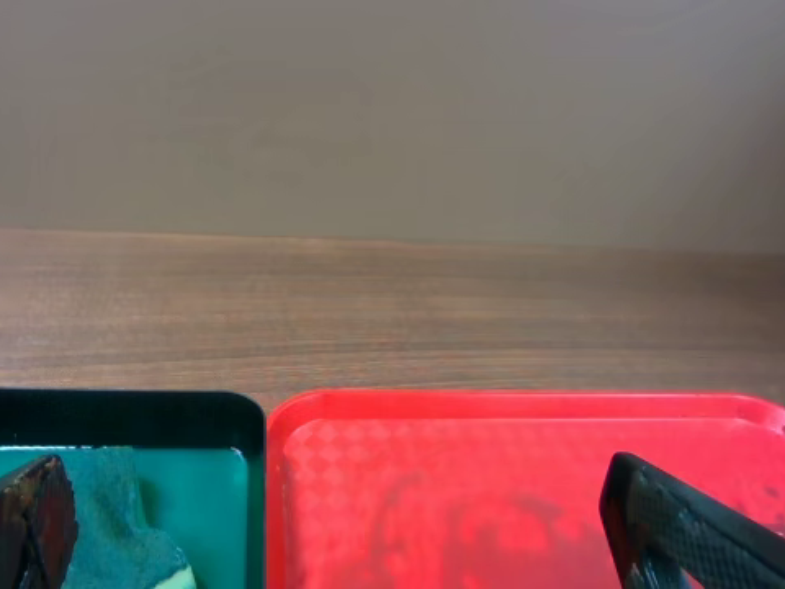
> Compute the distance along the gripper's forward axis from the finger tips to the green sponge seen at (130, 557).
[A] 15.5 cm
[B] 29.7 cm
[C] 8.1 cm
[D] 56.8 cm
[C] 8.1 cm
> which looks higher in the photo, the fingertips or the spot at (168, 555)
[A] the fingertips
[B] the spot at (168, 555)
[A] the fingertips
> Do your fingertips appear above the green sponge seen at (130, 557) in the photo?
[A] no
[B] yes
[B] yes
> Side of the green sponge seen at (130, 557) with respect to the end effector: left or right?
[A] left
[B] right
[A] left
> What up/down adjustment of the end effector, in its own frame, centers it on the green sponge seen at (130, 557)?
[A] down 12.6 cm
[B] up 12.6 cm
[A] down 12.6 cm
